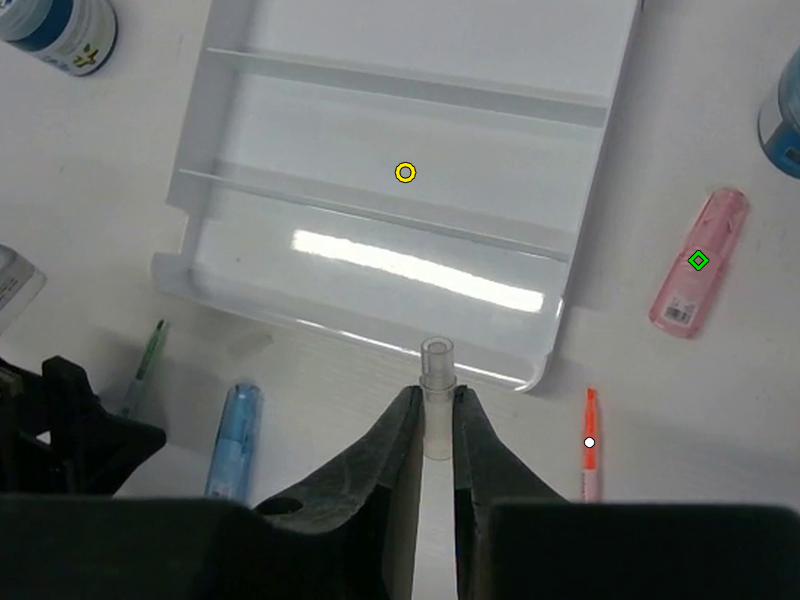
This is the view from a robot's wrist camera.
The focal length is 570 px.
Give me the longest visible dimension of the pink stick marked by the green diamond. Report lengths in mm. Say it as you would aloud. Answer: Eighty-six millimetres
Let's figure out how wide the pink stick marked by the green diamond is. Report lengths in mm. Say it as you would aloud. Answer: Twenty-five millimetres
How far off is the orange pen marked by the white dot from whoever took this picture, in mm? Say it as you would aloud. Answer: Three hundred twenty-seven millimetres
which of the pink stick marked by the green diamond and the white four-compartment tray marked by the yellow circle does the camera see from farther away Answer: The white four-compartment tray
